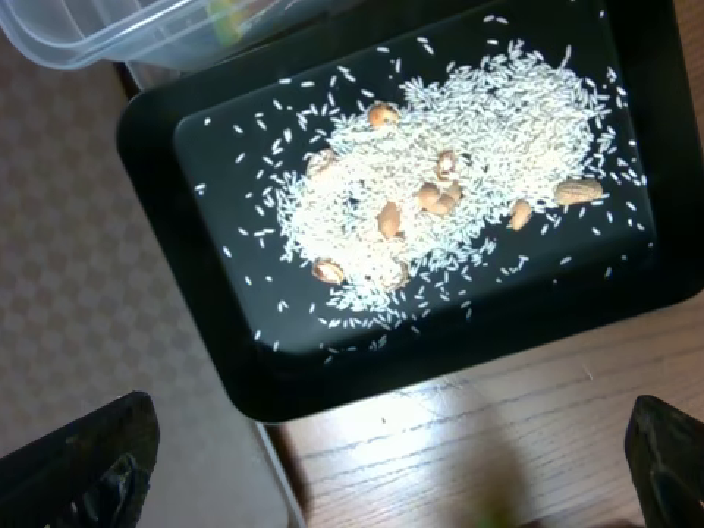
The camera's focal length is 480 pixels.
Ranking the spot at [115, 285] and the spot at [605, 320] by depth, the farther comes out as the spot at [115, 285].
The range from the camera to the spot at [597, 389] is 29.4 cm.
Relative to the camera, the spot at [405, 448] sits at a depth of 31.5 cm.
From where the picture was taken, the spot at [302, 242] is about 28.5 cm away.
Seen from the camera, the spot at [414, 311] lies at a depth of 28.9 cm.
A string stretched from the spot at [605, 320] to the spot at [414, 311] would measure 10.7 cm.
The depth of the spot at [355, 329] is 29.6 cm.
